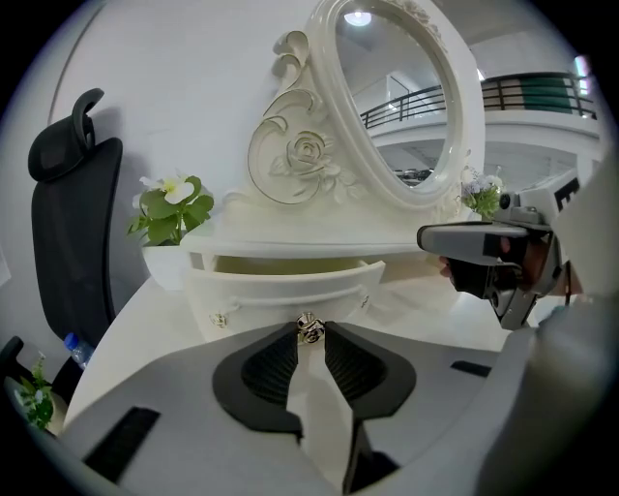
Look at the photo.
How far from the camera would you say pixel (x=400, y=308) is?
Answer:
Roughly 0.197 m.
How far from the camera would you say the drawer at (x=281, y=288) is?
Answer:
Roughly 0.100 m.
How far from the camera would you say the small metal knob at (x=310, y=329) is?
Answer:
Roughly 0.101 m.
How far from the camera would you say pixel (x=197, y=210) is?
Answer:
Roughly 0.130 m.
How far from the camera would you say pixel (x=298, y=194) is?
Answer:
Roughly 0.223 m.
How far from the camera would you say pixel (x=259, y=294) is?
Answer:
Roughly 0.097 m.
